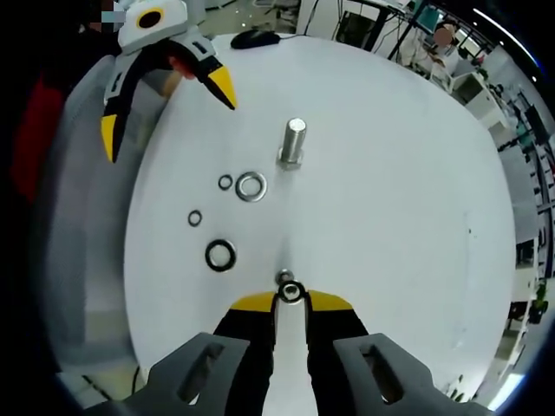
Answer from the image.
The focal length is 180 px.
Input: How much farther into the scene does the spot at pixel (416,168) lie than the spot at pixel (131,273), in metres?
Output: 0.067
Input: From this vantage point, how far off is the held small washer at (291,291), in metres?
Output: 0.130
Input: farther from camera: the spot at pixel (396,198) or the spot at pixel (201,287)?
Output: spot at pixel (396,198)
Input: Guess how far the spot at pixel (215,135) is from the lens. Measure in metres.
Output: 0.217
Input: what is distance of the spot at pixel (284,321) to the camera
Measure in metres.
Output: 0.175
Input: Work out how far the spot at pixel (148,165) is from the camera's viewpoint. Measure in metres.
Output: 0.201
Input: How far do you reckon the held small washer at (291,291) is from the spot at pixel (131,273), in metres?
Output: 0.210
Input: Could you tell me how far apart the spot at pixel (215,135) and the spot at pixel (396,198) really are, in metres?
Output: 0.259
